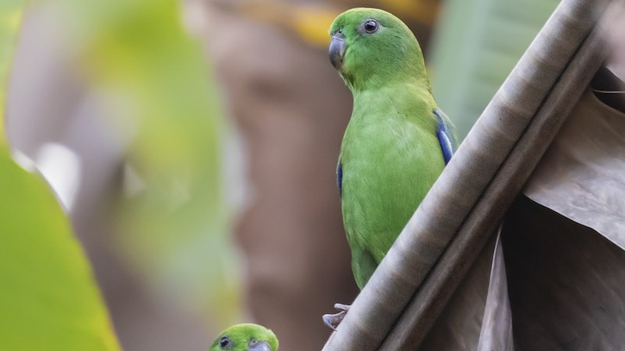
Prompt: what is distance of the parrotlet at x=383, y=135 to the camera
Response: About 47.6 cm.

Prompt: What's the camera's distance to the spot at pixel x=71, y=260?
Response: I'd estimate 52.1 cm.

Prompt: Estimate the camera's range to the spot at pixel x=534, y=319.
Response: The spot at pixel x=534, y=319 sits about 36.8 cm away.

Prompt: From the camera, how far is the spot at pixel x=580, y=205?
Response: Roughly 35.2 cm.

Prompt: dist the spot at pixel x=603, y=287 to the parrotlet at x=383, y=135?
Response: They're about 13.0 cm apart.

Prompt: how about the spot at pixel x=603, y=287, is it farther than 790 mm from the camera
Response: No

